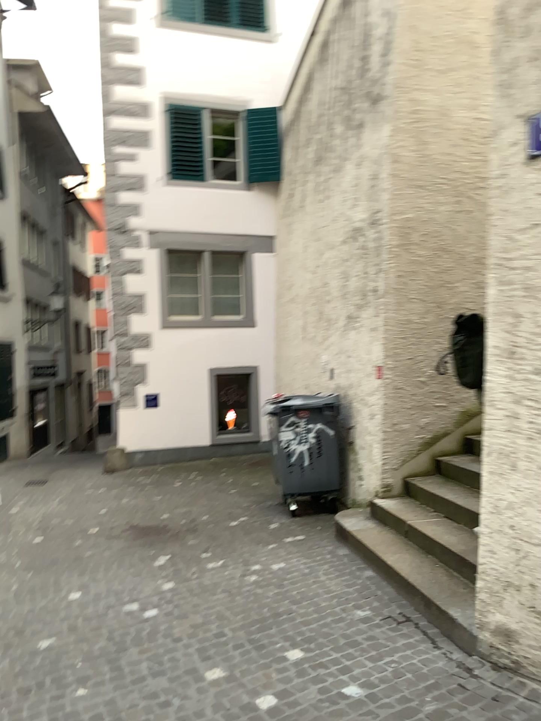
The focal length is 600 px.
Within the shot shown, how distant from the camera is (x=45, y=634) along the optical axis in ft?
13.3

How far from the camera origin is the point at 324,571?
15.4 ft

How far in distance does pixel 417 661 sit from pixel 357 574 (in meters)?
1.36

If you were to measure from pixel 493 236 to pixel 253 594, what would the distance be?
295 cm

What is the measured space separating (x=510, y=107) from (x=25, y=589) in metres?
4.93

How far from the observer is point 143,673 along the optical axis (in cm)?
342

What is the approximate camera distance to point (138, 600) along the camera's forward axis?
4.47 m

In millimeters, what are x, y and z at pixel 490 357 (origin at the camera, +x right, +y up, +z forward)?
(1147, 4, 3143)

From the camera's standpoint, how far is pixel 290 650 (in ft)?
11.4

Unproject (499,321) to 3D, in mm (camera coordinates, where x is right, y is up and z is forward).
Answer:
(1181, 194, 3115)

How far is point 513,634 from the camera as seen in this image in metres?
2.97

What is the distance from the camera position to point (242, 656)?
11.4 feet

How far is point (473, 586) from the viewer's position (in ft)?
12.3

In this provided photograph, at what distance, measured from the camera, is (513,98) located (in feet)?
10.2

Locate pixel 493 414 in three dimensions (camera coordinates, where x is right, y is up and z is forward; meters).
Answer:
(1.17, -0.29, 3.15)
